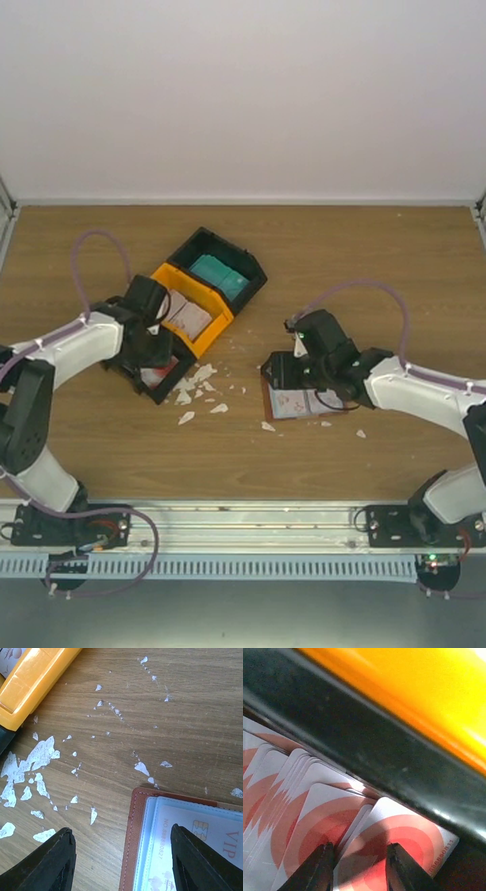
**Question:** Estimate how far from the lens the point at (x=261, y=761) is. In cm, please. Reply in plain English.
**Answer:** It's roughly 8.7 centimetres from the lens.

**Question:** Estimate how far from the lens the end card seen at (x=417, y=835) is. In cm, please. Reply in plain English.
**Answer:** It's roughly 10.0 centimetres from the lens.

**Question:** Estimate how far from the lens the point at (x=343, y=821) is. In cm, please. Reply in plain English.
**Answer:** It's roughly 9.6 centimetres from the lens.

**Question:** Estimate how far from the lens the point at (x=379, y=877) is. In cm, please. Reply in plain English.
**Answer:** It's roughly 10.3 centimetres from the lens.

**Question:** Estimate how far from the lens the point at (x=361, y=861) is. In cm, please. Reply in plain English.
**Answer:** It's roughly 9.9 centimetres from the lens.

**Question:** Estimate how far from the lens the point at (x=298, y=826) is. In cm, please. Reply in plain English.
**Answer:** It's roughly 9.3 centimetres from the lens.

